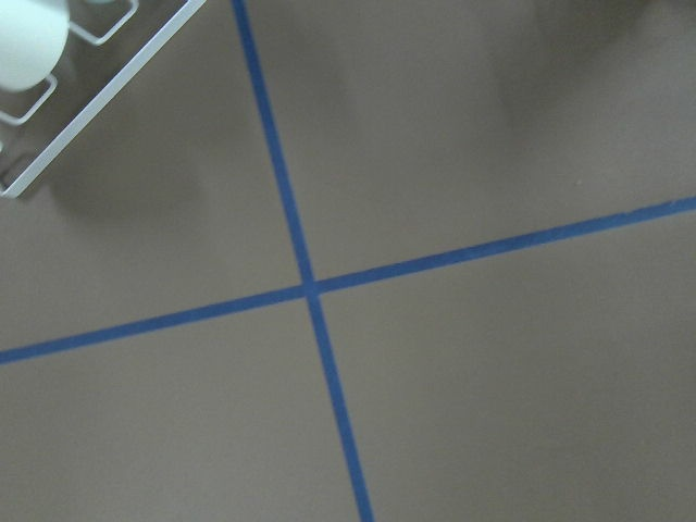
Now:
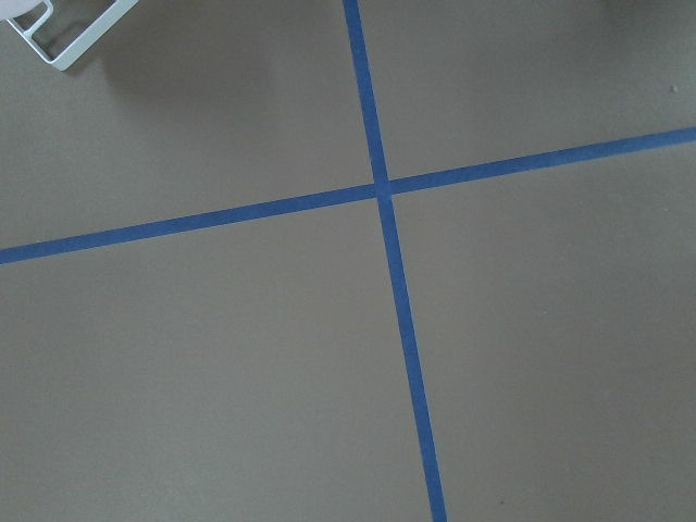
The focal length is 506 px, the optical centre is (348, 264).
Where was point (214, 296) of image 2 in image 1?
[160, 396]
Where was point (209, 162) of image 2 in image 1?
[150, 273]
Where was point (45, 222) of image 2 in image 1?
[4, 334]
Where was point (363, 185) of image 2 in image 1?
[292, 286]
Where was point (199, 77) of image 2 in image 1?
[138, 196]
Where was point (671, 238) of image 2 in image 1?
[585, 323]
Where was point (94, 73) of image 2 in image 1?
[42, 199]
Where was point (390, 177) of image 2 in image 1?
[317, 278]
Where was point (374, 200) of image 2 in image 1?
[304, 300]
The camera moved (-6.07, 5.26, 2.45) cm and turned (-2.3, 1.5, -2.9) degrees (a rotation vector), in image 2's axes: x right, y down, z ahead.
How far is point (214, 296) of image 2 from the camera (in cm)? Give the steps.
In image 1: (160, 396)
Lens distortion: small
With the camera's turn undone = (160, 396) rotated by (2.3, -1.5, 2.9) degrees = (141, 366)
Parallax in x = 141 − 214 = -73 px
Pixels from centre = 141 − 348 = -207 px
Depth = (focal length × move right − pixels from centre × move ahead) / parallax = (506 × (-6.07) − (-207) × 2.45) / (-73) = (-3071.42 − (-507.15)) / (-73) = -2564.27 / (-73) = 35.1 cm
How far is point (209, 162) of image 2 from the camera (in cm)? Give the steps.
In image 1: (150, 273)
Lens distortion: small
With the camera's turn undone = (150, 273) rotated by (2.3, -1.5, 2.9) degrees = (135, 242)
Parallax in y = 242 − 162 = 80 px
Pixels from centre = 242 − 264 = -22 px
Depth = (focal length × move down − pixels from centre × move ahead) / parallax = (506 × 5.26 − (-22) × 2.45) / 80 = (2661.56 − (-53.9)) / 80 = 2715.46 / 80 = 33.9 cm
